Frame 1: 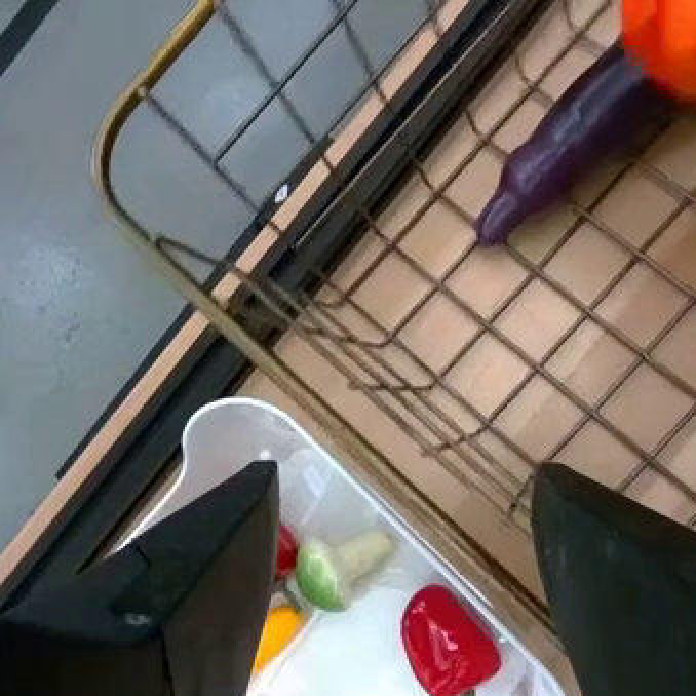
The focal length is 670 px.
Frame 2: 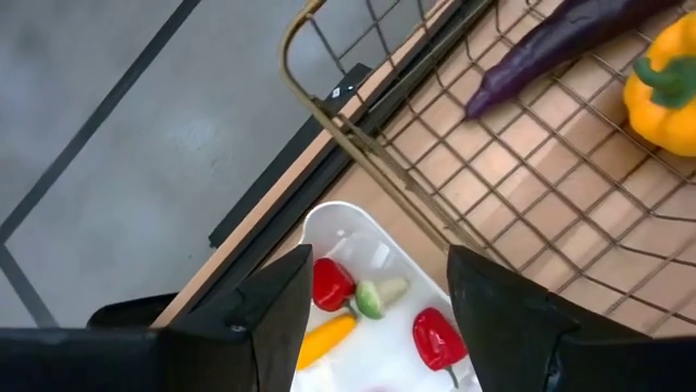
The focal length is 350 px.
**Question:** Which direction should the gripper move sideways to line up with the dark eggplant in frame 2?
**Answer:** Right.

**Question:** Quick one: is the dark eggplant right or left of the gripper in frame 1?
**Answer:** Right.

